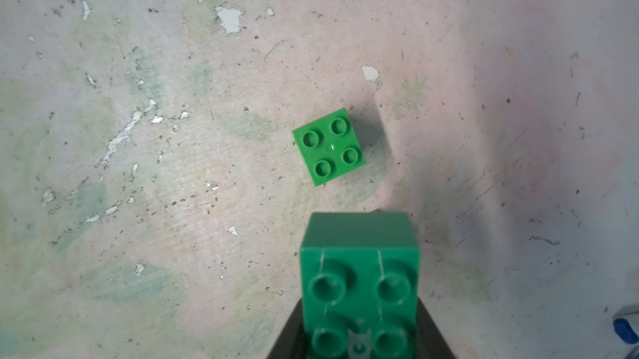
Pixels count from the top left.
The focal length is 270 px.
With the gripper opened to 61 millimeters, will the green lego brick at (325, 139) fit between the fingers? Reply YES or NO.
Answer:
YES
distance from camera to the green lego brick at (325, 139)? (in millimetres) Number only.
Answer:
143
